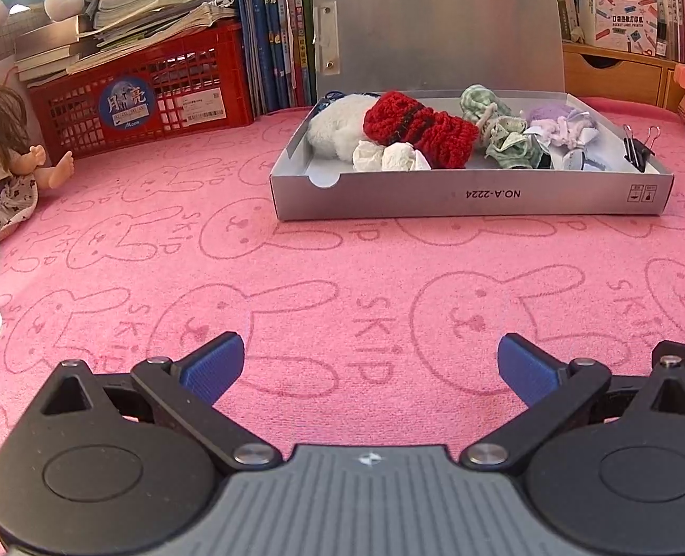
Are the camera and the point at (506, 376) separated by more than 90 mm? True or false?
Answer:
true
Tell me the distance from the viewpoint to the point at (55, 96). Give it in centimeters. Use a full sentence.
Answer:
The depth of the point at (55, 96) is 45.3 cm.
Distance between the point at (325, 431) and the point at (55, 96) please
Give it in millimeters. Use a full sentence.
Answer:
The point at (325, 431) and the point at (55, 96) sit about 640 mm from each other.
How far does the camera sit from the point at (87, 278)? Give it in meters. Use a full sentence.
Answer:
The z-distance from the camera to the point at (87, 278) is 0.251 m.
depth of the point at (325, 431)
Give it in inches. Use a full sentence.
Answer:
Relative to the camera, the point at (325, 431) sits at a depth of 6.0 in.
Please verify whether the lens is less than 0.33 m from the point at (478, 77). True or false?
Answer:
false
